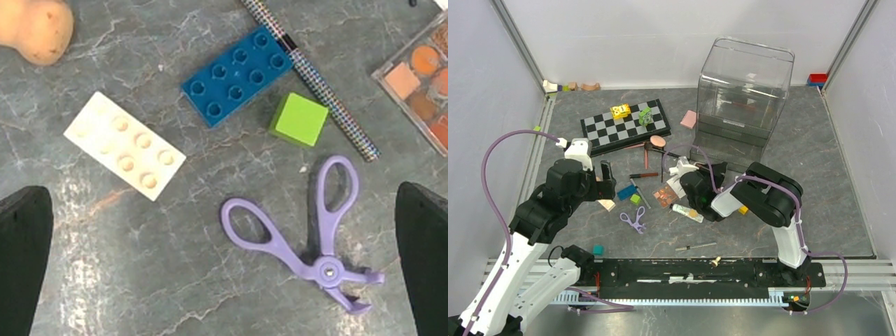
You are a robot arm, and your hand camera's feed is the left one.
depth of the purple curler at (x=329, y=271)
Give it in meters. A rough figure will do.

0.35

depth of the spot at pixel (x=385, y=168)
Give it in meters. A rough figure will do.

0.37

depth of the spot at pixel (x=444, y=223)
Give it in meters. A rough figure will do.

0.12

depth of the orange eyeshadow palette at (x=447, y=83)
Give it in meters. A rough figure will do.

0.37

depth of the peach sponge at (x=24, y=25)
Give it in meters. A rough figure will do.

0.32

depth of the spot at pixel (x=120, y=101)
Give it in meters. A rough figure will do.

0.36

